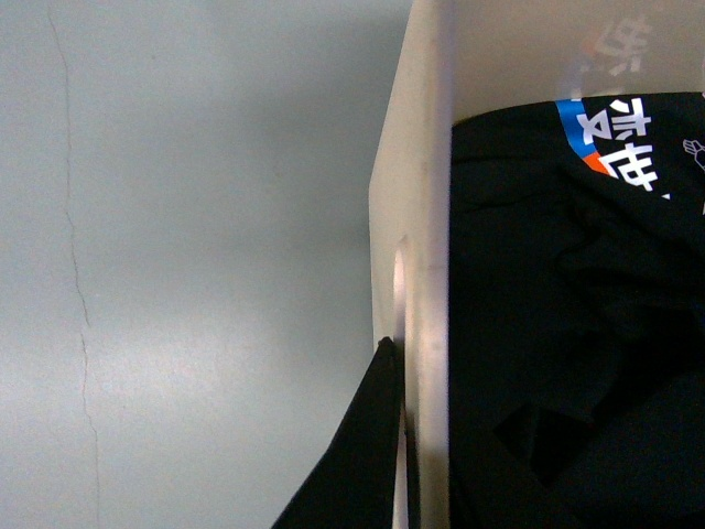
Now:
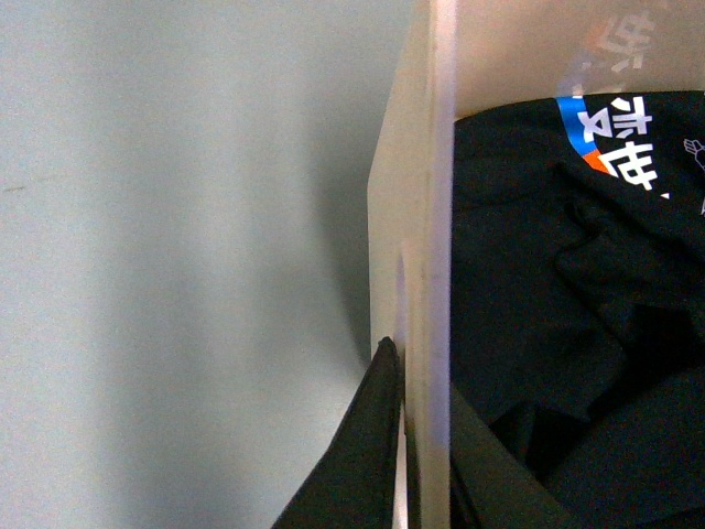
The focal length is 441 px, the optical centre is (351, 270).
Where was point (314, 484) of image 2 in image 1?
on the gripper
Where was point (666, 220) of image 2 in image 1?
moved
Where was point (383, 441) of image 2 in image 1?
on the gripper
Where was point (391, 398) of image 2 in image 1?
on the gripper
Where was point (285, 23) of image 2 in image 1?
out of view
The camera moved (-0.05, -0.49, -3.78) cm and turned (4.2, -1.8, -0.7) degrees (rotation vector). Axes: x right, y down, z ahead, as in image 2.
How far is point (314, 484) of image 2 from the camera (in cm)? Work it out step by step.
Match in image 1: it moves with the camera, so can't triangulate
Depth by eye ≈ 6.0 cm
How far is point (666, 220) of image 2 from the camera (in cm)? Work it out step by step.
Match in image 1: it moved, so can't triangulate
Depth by eye ≈ 24.1 cm
